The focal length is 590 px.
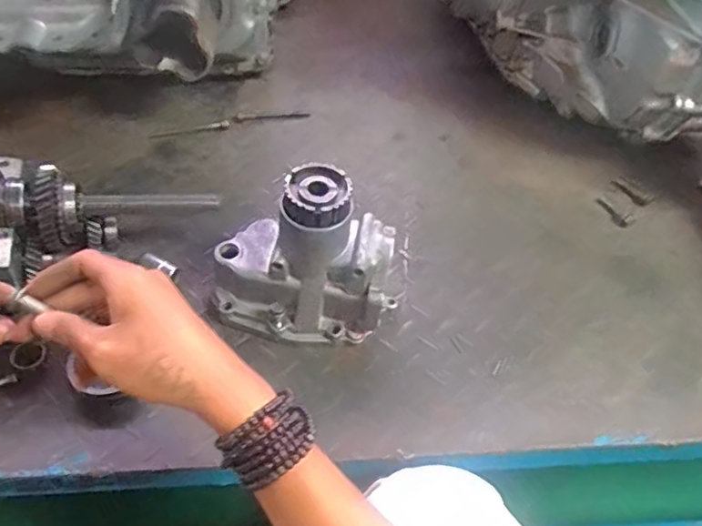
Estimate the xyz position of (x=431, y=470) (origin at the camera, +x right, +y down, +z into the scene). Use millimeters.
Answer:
(65, 170, 490)

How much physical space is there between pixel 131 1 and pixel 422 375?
599mm

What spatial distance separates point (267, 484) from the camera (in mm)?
346

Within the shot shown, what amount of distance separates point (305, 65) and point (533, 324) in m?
0.549

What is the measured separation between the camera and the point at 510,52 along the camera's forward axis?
893 mm

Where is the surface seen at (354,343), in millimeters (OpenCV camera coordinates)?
(3, 80, 592)

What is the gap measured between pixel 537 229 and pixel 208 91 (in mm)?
500

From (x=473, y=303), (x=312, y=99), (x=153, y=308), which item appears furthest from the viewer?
(x=312, y=99)

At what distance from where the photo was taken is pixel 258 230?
603 mm

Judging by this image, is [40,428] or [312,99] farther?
[312,99]

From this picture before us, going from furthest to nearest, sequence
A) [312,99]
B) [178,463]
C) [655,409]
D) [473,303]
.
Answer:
[312,99] > [473,303] > [655,409] > [178,463]

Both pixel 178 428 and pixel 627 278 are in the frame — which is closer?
pixel 178 428

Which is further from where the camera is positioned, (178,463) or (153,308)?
(178,463)

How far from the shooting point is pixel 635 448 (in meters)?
0.559

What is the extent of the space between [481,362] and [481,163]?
31.5 cm

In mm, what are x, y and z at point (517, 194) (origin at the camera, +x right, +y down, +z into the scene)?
(211, -88, 775)

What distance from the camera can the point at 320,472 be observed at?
0.348 m

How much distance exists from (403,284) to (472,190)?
18.6 centimetres

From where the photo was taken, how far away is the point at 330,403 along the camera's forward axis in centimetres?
55.5

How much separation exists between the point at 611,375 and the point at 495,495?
198 mm

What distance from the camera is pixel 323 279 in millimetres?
558

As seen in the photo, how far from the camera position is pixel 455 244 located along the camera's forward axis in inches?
27.82

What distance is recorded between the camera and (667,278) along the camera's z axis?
2.298 ft
